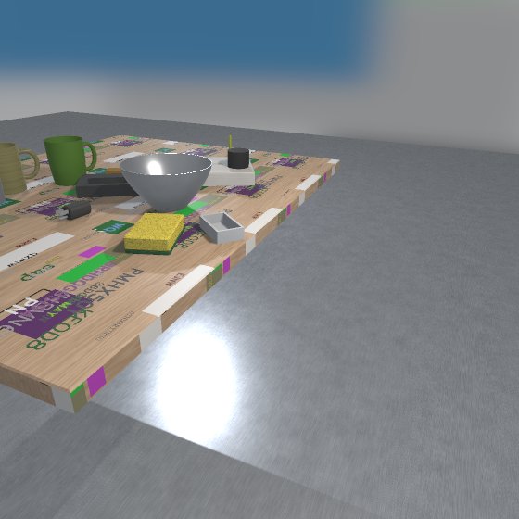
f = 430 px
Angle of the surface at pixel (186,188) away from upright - 31 deg
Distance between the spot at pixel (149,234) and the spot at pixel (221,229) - 13.7 centimeters
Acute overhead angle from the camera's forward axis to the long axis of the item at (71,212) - 29 deg
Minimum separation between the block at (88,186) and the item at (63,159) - 1.0 centimeters
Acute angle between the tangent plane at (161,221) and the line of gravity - 90 deg
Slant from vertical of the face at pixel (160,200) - 37 deg
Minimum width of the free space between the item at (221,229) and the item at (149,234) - 2.8 centimeters
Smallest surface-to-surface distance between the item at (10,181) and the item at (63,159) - 1.8 centimeters
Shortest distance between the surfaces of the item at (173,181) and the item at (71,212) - 8.1 centimeters
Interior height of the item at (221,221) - 1.8 centimeters
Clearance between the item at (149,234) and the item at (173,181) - 4.8 centimeters
